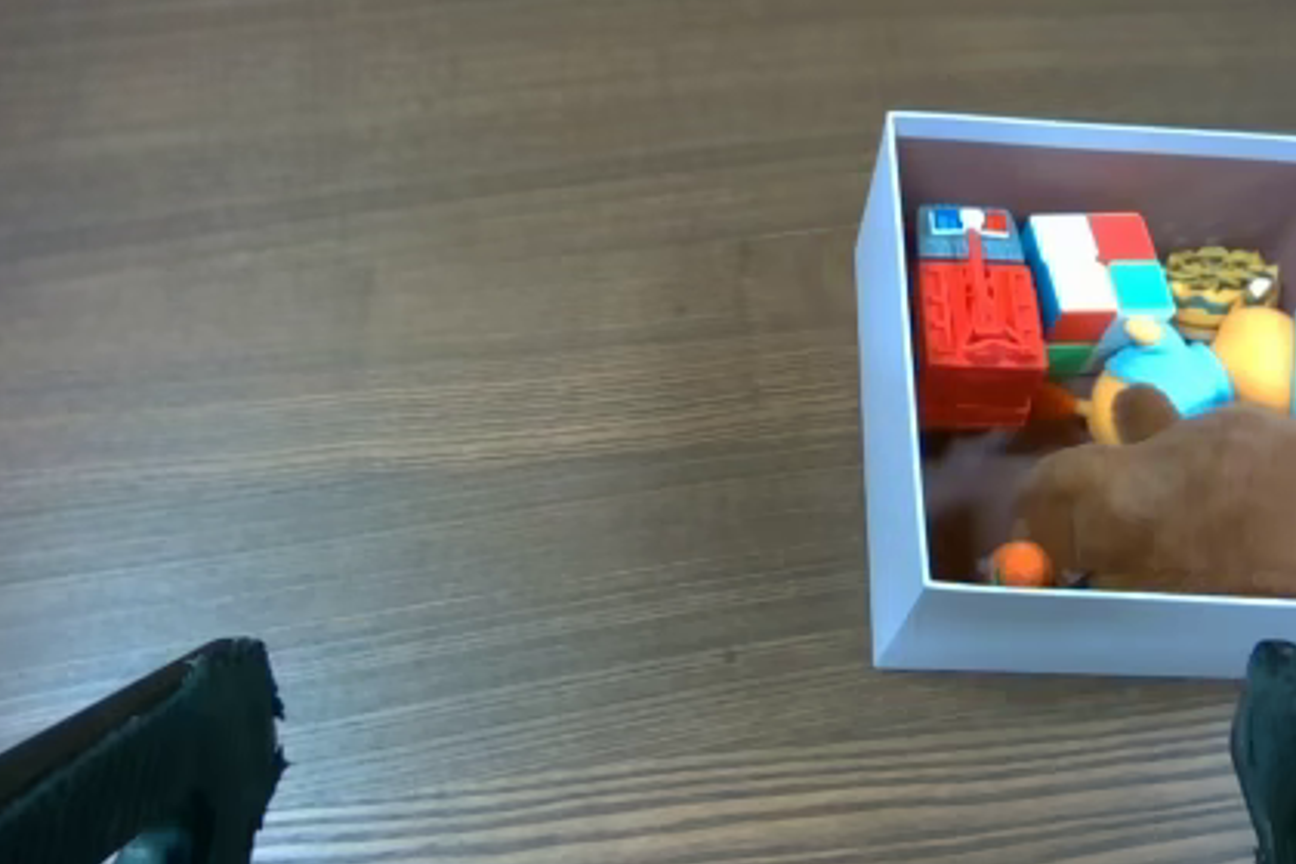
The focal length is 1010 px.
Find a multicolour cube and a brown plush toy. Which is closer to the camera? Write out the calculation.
Multicolour cube: pixel (1090, 251), depth ≈ 40.8 cm
Brown plush toy: pixel (1214, 507), depth ≈ 31.5 cm
Compare the depths: 31.5 < 40.8
Answer: brown plush toy
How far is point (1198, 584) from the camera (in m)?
0.31
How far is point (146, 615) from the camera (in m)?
0.36
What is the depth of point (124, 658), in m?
0.35
